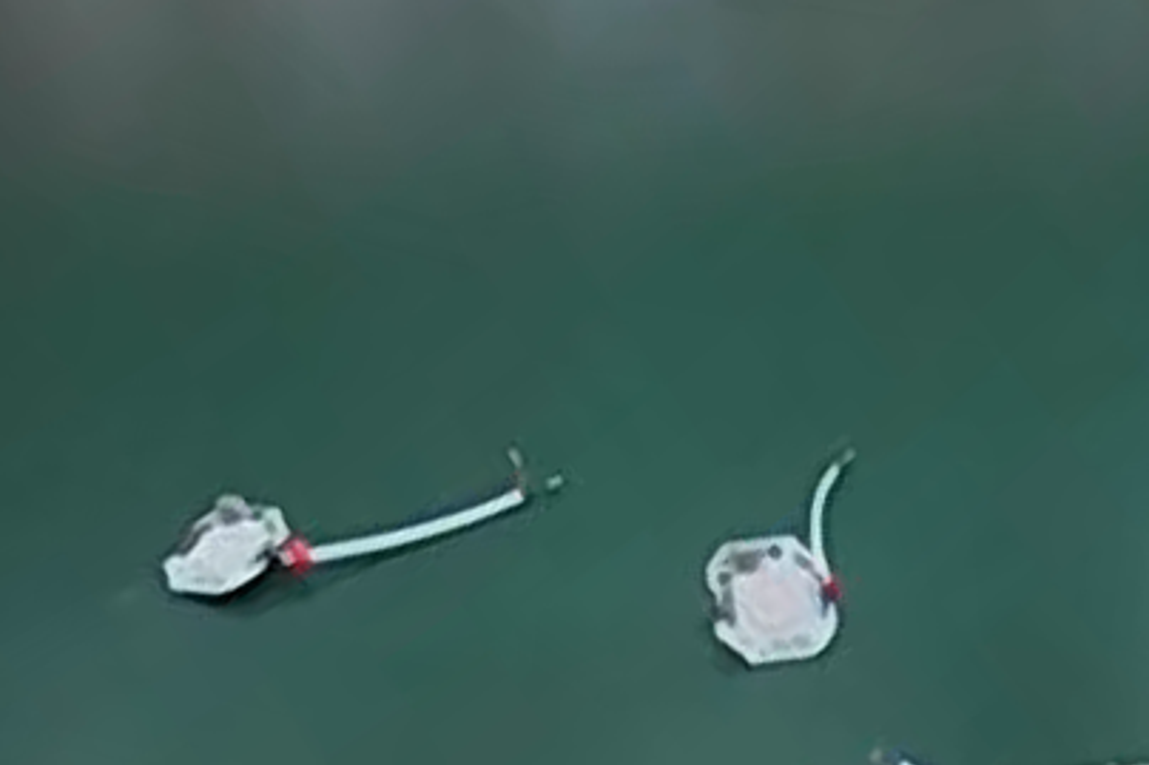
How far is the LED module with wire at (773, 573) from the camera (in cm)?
75.7
